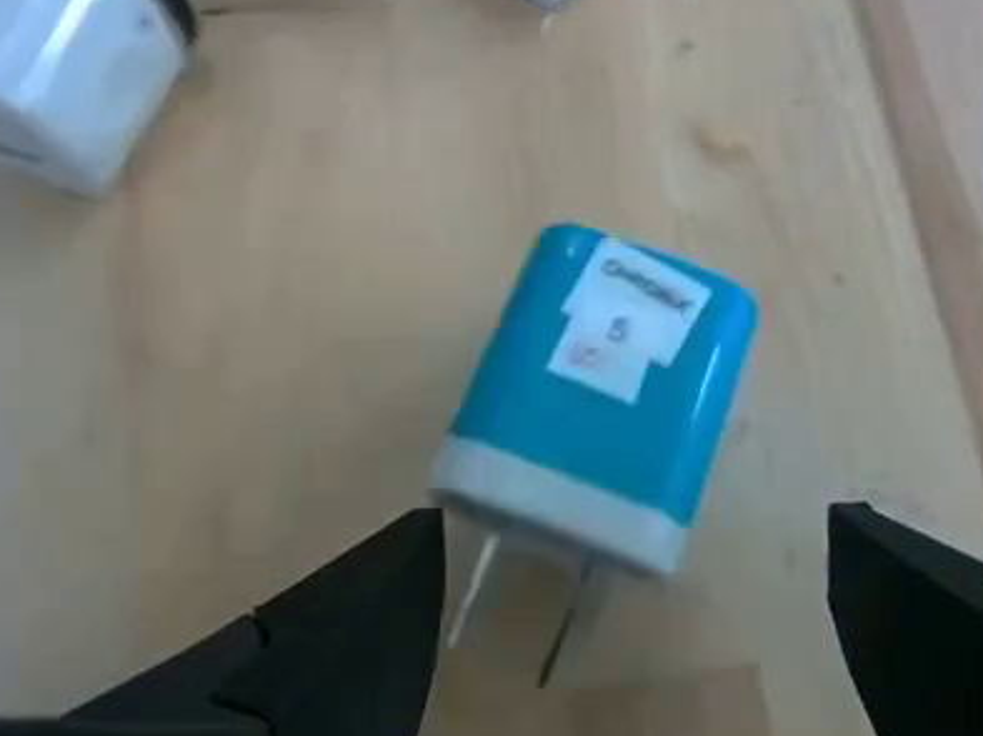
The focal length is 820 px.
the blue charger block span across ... 1.2 inches
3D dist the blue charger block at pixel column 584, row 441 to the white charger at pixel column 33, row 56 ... 3.8 inches
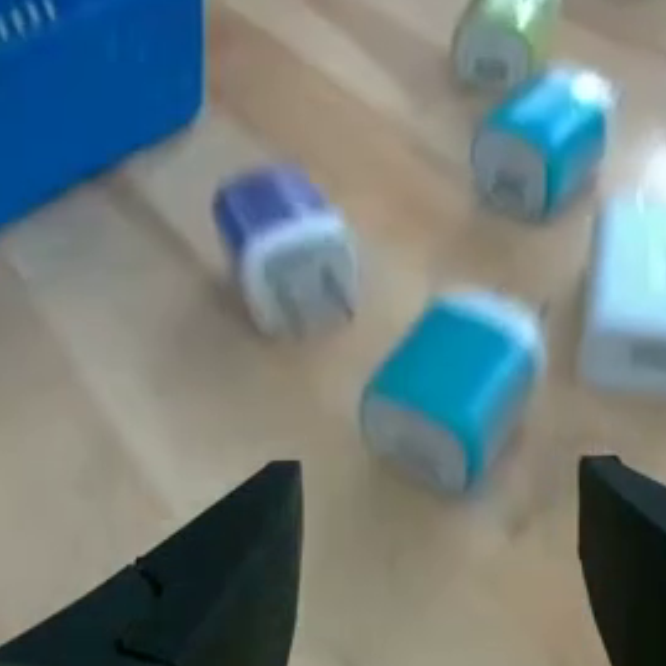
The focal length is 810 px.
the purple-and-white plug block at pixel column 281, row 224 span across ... 1.2 inches
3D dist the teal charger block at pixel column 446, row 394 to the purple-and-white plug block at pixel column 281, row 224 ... 2.6 inches
